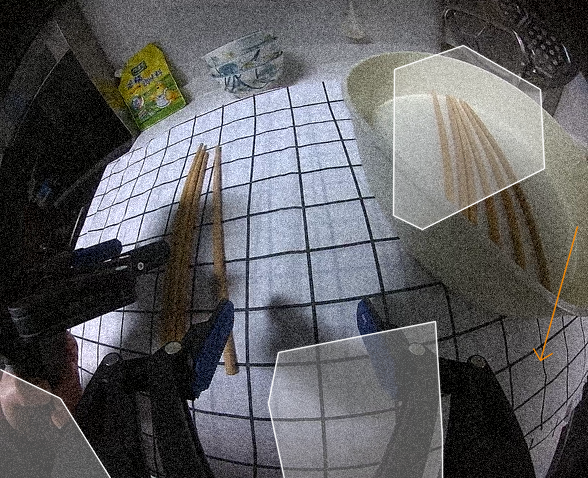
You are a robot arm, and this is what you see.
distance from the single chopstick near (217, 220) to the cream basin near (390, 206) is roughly 0.141 meters
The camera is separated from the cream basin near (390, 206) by 0.122 meters.
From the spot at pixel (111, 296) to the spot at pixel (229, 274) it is 0.093 meters.
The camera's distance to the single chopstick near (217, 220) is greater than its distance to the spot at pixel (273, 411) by 0.071 meters.
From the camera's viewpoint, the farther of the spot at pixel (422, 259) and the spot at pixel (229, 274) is the spot at pixel (229, 274).
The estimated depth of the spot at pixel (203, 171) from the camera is 0.224 meters.
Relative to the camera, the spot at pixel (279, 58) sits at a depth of 0.237 meters.
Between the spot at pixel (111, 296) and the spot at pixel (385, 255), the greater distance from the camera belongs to the spot at pixel (385, 255).
